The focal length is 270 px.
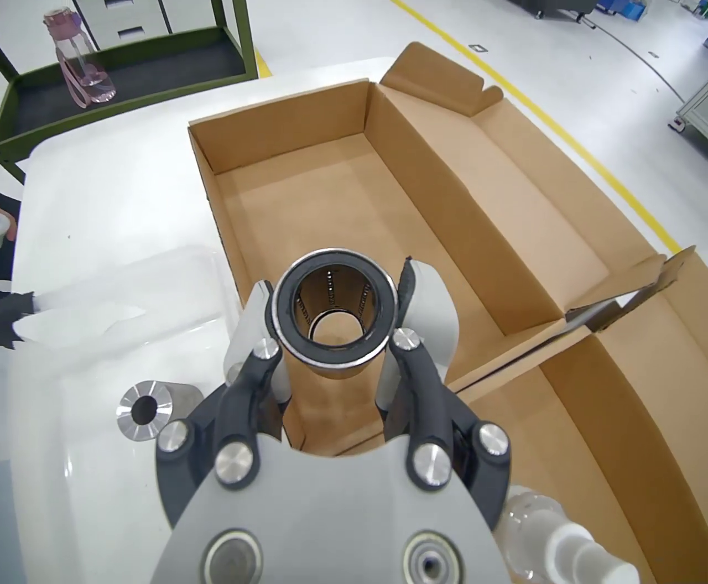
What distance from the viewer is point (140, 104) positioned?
59.2 centimetres

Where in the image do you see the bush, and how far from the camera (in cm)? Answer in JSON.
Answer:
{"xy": [145, 409], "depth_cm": 17.2}

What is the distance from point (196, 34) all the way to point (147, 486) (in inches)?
44.22

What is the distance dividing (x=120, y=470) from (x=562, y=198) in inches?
21.39

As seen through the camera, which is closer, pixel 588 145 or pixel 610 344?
pixel 610 344

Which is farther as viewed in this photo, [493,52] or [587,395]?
[493,52]

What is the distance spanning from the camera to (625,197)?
3.767 ft

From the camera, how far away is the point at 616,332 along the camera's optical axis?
0.189 metres

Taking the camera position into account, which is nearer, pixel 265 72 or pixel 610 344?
pixel 610 344

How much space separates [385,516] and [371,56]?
207.8 centimetres

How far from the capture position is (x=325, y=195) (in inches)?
12.00

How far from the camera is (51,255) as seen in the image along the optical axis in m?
0.269

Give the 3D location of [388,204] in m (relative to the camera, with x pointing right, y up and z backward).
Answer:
(0.049, 0.088, -0.302)

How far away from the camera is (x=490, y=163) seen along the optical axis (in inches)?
12.17

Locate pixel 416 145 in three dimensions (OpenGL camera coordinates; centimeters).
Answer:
(7.3, 14.0, -26.8)

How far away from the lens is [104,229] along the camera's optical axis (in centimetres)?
28.5

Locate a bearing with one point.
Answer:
[333, 358]

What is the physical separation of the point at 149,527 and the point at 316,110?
415 mm

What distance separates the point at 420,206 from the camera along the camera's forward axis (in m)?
0.295
